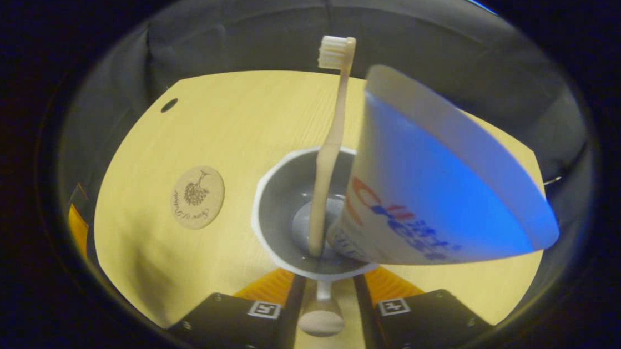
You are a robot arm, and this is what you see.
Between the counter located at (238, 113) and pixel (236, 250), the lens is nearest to pixel (236, 250).
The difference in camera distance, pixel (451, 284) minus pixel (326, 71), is -220 millimeters.
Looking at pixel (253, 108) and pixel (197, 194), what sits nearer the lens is pixel (197, 194).
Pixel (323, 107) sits 264 millimeters from the camera.
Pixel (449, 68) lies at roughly 205 millimeters from the camera.
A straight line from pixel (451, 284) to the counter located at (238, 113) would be 419 millimeters long.
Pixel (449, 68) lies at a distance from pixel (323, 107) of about 280 millimeters.
